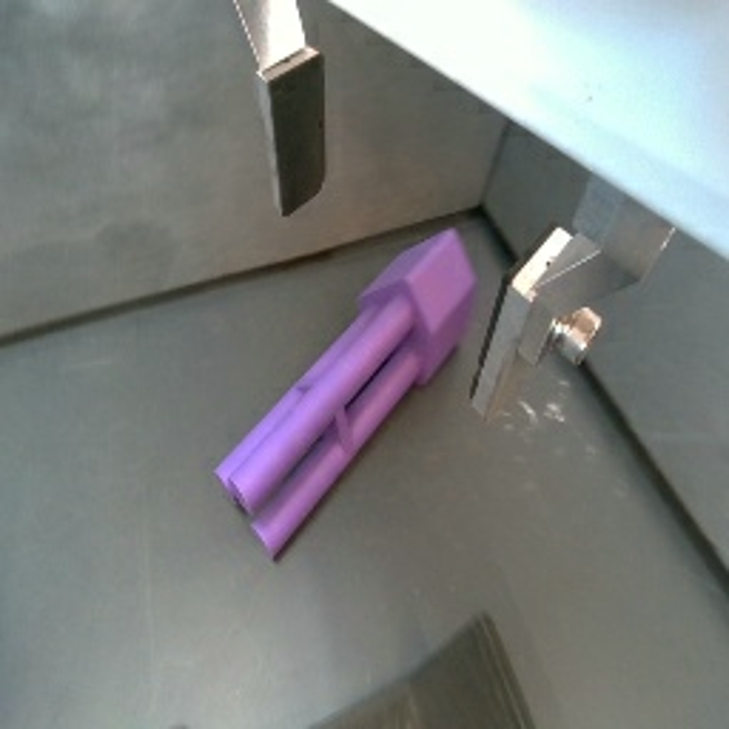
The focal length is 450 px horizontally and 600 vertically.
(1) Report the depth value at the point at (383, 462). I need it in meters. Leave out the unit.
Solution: 0.24
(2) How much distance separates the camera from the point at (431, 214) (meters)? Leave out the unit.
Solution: 0.32
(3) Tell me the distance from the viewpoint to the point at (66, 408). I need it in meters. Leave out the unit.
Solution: 0.25
